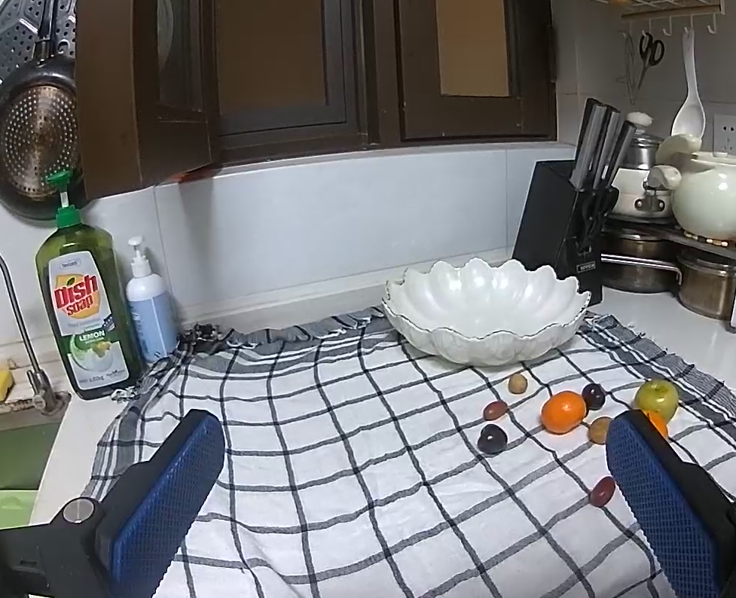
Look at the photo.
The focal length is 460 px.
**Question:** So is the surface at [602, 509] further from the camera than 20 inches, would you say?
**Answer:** Nope.

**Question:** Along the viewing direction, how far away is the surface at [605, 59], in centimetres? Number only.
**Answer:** 75.7

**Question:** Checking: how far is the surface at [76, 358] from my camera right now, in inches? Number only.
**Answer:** 20.4

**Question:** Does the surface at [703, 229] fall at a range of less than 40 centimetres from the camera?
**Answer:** Nope.

